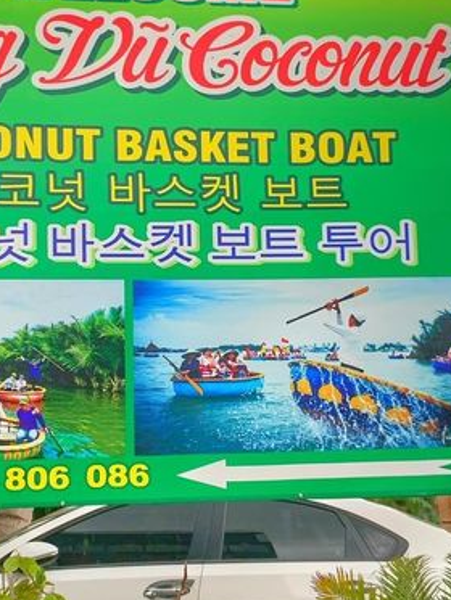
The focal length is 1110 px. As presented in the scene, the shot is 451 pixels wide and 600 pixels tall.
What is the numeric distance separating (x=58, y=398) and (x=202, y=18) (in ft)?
5.57

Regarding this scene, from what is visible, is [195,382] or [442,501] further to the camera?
[442,501]

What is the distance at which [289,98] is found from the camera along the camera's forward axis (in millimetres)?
4689

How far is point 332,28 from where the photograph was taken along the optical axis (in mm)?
4774

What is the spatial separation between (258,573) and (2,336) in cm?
294

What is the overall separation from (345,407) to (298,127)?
3.90ft

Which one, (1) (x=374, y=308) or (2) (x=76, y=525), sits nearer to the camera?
(1) (x=374, y=308)

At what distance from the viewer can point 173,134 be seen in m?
4.58

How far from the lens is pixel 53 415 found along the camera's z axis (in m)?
4.39

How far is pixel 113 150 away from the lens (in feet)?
14.9

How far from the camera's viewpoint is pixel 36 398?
14.4 ft

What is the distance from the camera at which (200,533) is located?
672 cm

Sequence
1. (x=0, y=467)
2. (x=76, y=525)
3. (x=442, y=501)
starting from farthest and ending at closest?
(x=442, y=501)
(x=76, y=525)
(x=0, y=467)

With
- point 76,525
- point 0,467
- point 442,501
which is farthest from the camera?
point 442,501

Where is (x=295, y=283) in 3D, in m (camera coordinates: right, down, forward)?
(0.29, -0.07, 4.61)

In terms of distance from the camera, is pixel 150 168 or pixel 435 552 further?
pixel 435 552

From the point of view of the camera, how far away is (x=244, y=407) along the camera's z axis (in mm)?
4547

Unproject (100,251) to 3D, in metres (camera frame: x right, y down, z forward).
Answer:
(-0.50, -0.19, 4.46)

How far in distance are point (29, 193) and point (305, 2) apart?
1.46 m

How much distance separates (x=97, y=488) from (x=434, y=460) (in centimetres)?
140

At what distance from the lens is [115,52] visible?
460 cm

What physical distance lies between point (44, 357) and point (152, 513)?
2.51m

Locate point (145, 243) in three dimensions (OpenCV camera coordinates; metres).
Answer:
(-0.32, -0.23, 4.50)
